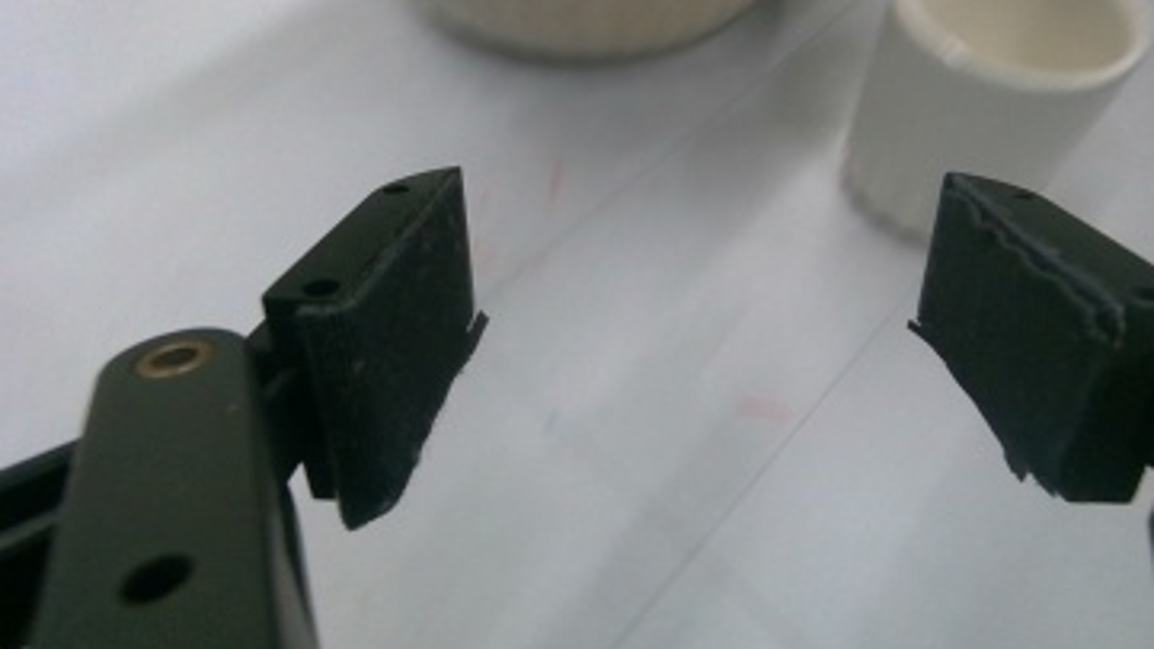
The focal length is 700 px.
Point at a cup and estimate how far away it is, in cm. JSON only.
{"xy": [995, 75], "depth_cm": 16.5}
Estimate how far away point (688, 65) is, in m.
0.268
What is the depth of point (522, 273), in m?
0.215
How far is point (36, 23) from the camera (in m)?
0.279
